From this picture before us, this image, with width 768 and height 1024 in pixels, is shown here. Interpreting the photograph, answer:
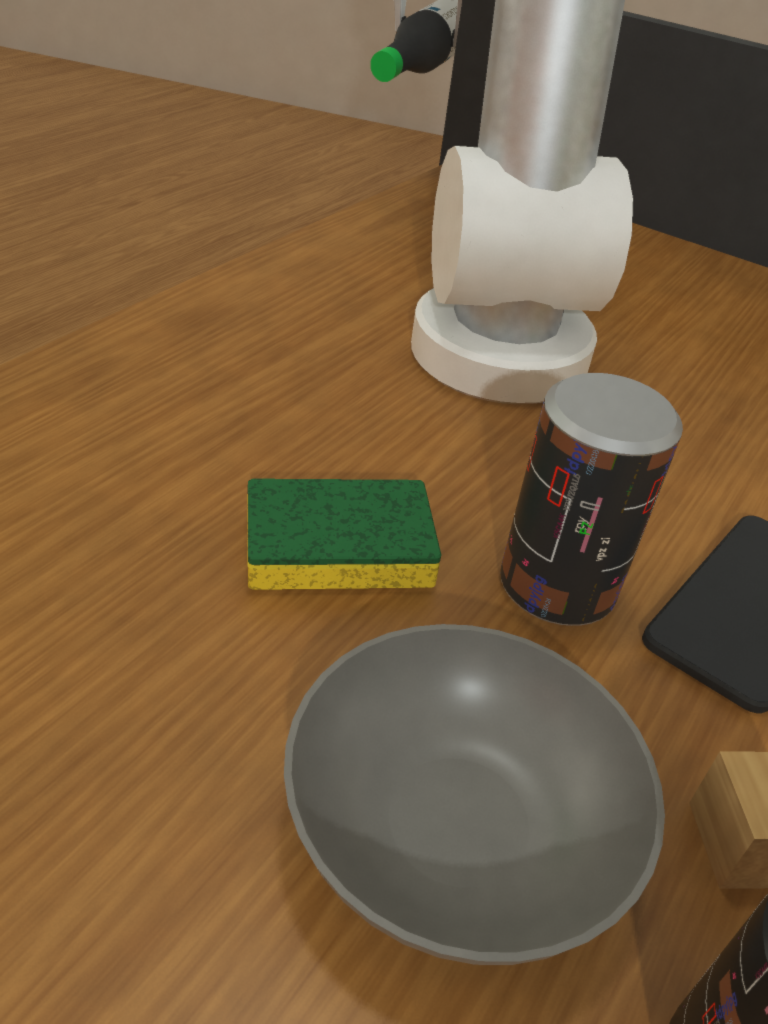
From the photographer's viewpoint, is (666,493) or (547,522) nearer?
(547,522)

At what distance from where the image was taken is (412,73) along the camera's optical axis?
3.36 meters

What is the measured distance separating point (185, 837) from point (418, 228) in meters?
0.65

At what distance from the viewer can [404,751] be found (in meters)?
0.40

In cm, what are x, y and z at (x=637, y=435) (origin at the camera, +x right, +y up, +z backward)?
(11.5, 3.5, -40.6)

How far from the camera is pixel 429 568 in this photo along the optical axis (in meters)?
0.48

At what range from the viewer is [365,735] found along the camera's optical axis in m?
0.40

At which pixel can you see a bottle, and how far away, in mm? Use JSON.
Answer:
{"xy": [418, 42], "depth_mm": 960}

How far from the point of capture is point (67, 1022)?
12.22 inches

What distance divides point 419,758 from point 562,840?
0.07 metres

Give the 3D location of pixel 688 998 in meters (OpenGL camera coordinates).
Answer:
(0.106, -0.170, -0.312)

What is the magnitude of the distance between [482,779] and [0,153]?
10.059ft

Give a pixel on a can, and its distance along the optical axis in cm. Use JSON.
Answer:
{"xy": [587, 495], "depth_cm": 41.9}

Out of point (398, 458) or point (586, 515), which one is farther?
point (398, 458)

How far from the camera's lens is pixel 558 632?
1.559 ft

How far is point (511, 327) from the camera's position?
629mm

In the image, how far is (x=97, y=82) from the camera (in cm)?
352.8

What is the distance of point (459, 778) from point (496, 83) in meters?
0.42

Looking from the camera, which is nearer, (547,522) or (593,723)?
(593,723)
